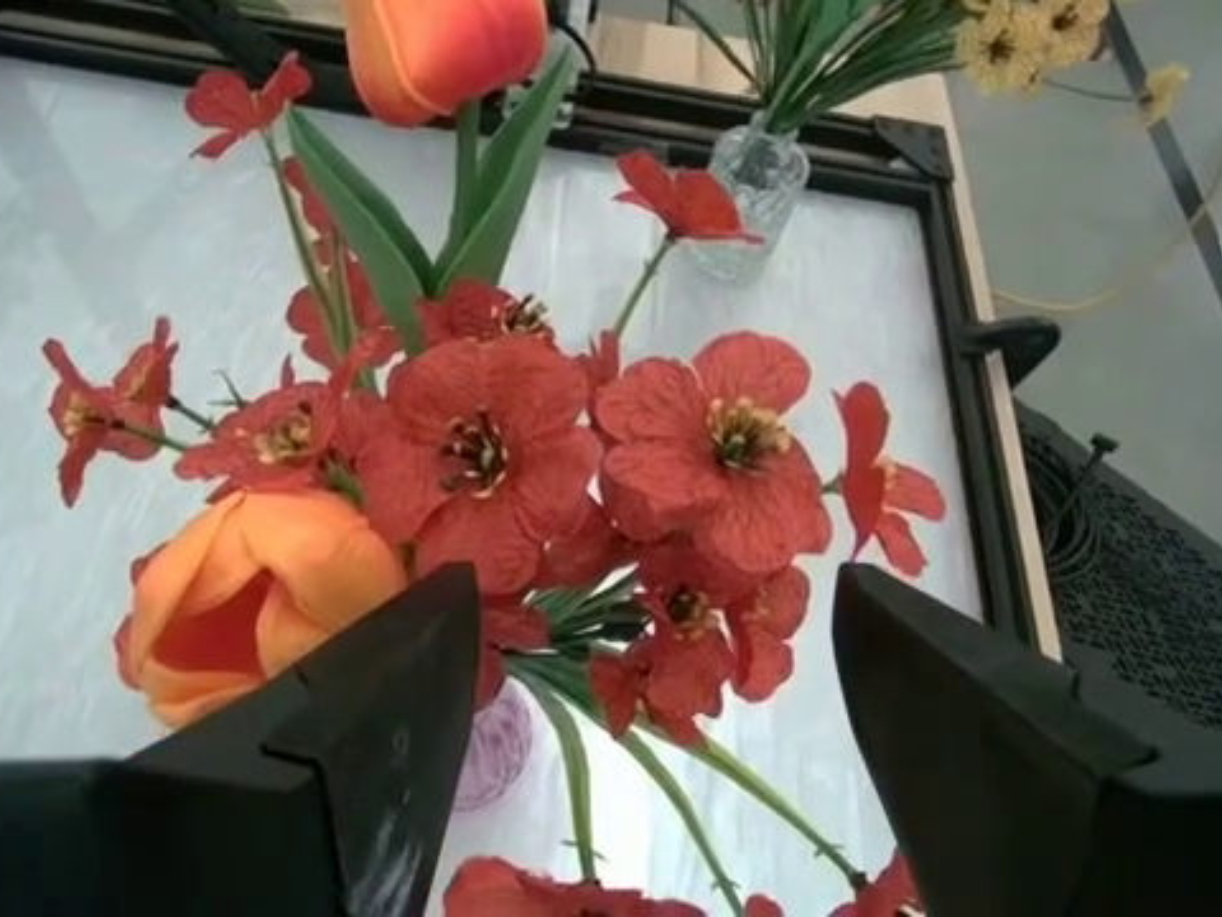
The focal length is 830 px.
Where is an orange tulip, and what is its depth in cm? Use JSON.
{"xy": [276, 569], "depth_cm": 9.5}
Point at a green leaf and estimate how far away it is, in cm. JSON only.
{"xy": [507, 166], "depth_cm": 16.7}
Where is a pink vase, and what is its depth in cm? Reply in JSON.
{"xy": [502, 729], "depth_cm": 39.0}
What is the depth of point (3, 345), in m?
0.482
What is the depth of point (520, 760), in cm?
39.6
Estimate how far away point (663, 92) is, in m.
0.651
